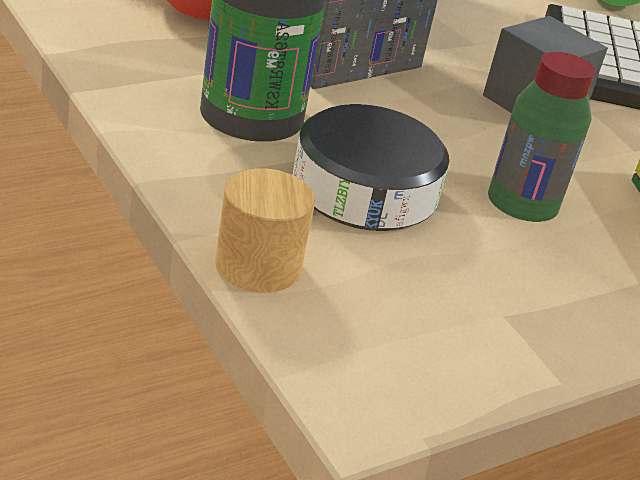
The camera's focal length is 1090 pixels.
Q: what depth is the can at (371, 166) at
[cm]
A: Roughly 58.1 centimetres.
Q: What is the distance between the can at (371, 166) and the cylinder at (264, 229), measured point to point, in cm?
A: About 9.3 centimetres, straight-line.
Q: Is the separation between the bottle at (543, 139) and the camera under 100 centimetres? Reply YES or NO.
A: YES.
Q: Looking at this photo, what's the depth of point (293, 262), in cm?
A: Looks like 53.3 centimetres.
